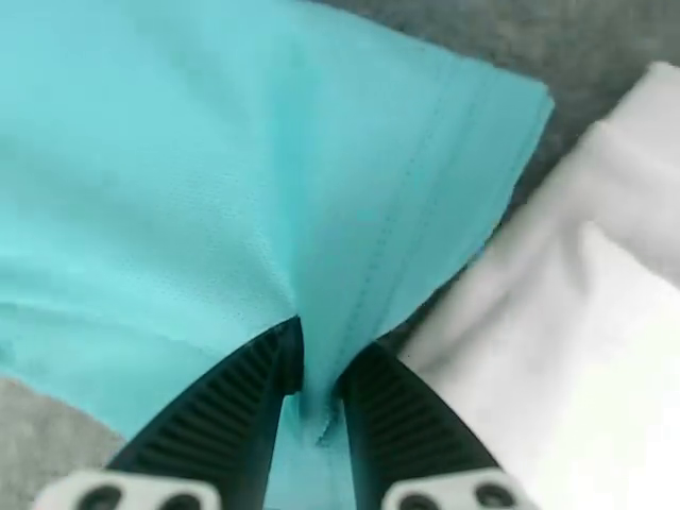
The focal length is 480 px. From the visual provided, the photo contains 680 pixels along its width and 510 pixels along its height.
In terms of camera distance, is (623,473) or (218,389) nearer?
(218,389)

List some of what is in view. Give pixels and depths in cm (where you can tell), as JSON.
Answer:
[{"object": "white shirt", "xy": [553, 320], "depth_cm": 14.1}, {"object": "teal shirt", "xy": [192, 191]}]

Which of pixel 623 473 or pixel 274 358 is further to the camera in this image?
pixel 623 473

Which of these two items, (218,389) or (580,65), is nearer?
(218,389)

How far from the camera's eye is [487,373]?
0.502ft

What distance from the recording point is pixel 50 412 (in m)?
0.201

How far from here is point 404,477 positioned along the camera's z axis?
0.081 meters

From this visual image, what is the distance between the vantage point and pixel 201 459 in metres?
0.083

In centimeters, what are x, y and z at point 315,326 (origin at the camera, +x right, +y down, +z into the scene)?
(-1.0, 2.0, 13.7)

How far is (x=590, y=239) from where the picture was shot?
12.9 cm

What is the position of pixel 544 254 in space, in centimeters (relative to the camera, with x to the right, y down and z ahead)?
(5.5, 0.0, 13.7)

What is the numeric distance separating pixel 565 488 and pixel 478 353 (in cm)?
5.7

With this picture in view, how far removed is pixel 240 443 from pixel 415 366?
92 millimetres

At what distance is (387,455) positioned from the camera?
8.7cm

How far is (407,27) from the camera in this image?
129mm

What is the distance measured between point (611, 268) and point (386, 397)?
0.074 m

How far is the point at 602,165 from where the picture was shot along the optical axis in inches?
5.05

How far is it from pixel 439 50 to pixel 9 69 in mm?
120
